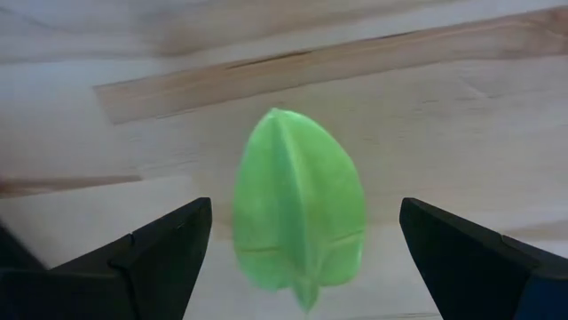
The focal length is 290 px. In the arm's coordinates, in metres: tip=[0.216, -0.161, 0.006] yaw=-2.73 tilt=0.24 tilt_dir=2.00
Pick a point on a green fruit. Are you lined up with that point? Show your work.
Green fruit: pixel (298, 209)
Going straight down, the gripper lands at: (312, 212)
Gap right in the picture: about -0.005 m
Gap up in the picture: about 0.010 m
Picture right, in the arm's axes = (cos(yaw), sin(yaw)) = (cos(-2.73), sin(-2.73)) = (-0.916, -0.400)
Picture up, in the arm's axes = (-sin(yaw), cos(yaw)) = (0.400, -0.916)
Move = gap right * picture right + gap up * picture up = -0.005 * (-0.916, -0.400) + 0.010 * (0.400, -0.916) = (0.009, -0.007) m
Target = tip + move = (0.216, -0.161) + (0.009, -0.007) = (0.225, -0.168) m
Distance to move = sqrt(0.009^2 + (-0.007)^2) = 0.011 m
Lined up (within 0.02 m)? 0.011 < 0.02, so yes
